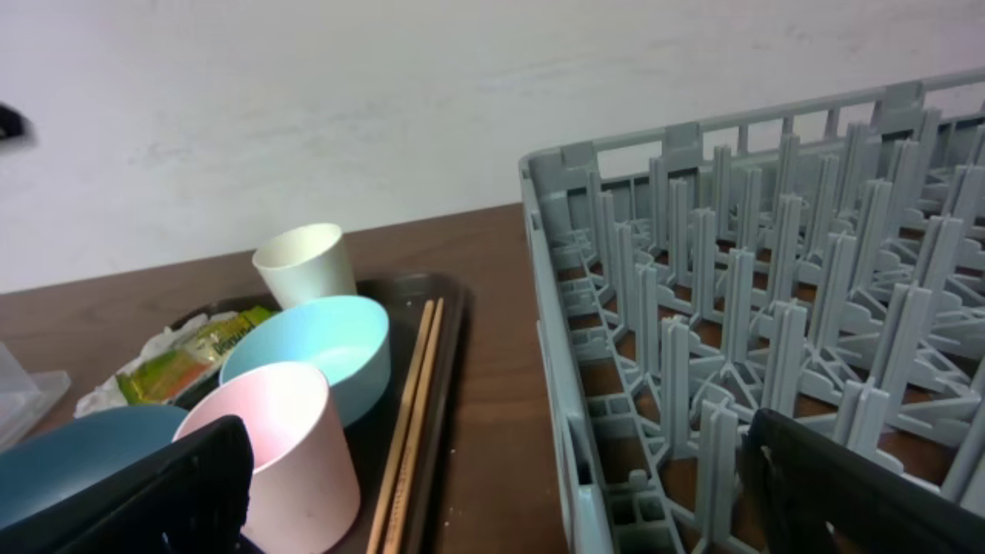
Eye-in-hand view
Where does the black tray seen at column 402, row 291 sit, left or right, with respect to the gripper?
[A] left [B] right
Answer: A
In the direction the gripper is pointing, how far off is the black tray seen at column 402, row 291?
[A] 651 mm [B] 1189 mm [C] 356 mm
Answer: C
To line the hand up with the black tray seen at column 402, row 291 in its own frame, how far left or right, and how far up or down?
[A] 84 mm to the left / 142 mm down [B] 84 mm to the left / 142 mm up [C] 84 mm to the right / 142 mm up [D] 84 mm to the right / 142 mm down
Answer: A
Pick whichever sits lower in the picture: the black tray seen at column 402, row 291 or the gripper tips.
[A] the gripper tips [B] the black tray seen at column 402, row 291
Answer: A
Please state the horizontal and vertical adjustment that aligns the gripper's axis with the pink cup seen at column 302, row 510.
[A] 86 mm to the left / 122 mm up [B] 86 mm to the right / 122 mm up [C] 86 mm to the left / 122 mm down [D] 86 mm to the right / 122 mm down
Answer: C
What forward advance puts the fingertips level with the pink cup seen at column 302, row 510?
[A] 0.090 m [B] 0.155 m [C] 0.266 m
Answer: A
